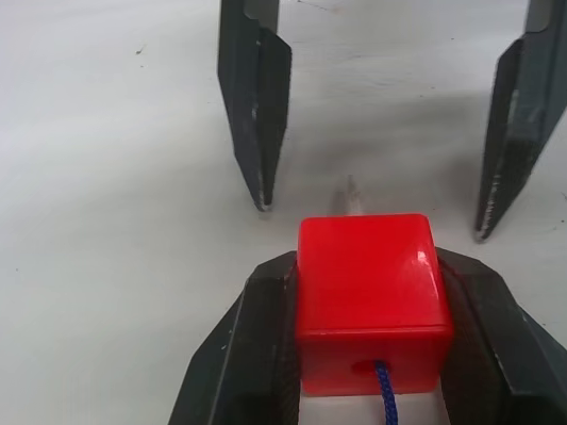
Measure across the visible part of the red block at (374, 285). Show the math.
True size ≈ 3.8 cm
Opposite edges: (374, 215), (374, 394)
Size in pixels = 394 - 215 = 179 px
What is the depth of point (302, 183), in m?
0.129
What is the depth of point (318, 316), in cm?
7.7
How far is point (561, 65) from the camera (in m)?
0.092
